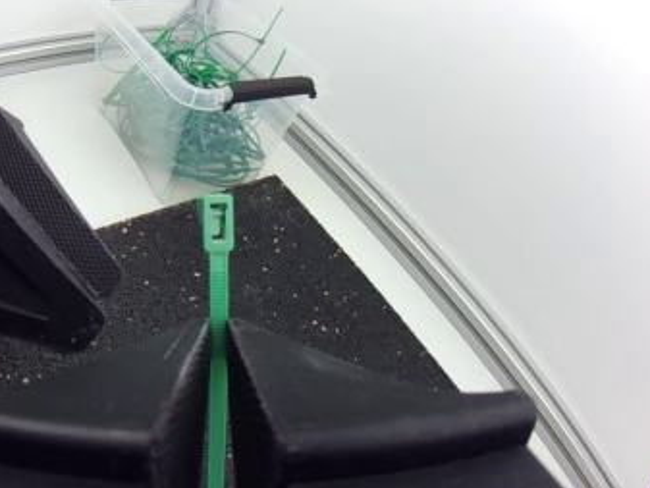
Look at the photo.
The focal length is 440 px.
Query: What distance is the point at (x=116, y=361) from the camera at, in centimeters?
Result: I'd say 6.2 centimeters.
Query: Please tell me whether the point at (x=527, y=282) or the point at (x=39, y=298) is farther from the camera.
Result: The point at (x=527, y=282) is the farther one.
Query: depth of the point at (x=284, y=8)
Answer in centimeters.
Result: The point at (x=284, y=8) sits about 62.1 centimeters away.
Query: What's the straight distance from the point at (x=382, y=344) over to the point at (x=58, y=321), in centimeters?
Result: It comes to 43.3 centimeters.
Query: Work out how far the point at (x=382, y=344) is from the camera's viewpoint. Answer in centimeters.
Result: About 47.3 centimeters.
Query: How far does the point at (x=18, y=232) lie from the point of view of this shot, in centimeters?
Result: 5.9 centimeters.
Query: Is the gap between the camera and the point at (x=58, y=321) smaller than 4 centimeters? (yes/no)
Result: no
